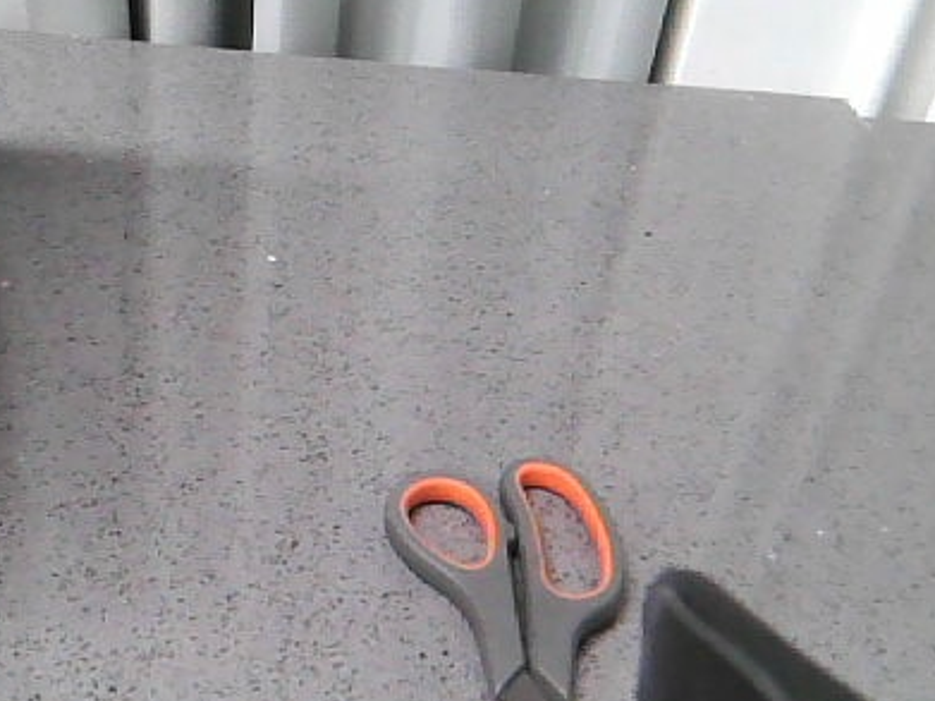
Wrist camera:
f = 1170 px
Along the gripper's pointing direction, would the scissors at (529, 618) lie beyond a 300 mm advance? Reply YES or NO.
NO.
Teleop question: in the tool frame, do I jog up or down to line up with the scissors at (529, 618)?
Move down.
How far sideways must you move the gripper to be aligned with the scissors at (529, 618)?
From here, 2.6 in right.
